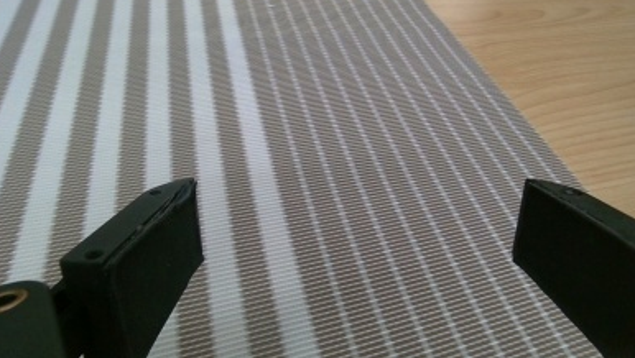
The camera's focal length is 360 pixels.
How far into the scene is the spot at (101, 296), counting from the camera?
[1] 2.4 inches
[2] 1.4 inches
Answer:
[1] 2.4 inches
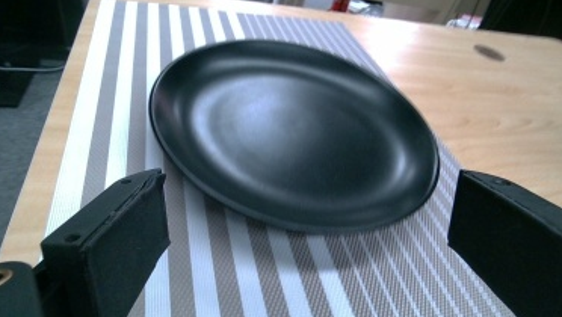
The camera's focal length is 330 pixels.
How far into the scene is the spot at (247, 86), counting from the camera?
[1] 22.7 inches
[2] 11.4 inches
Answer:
[2] 11.4 inches
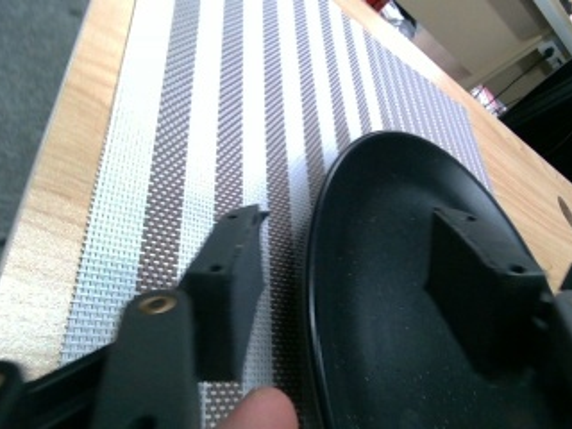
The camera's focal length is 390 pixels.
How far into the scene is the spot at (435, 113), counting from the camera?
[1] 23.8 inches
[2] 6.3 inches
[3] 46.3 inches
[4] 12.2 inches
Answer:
[4] 12.2 inches
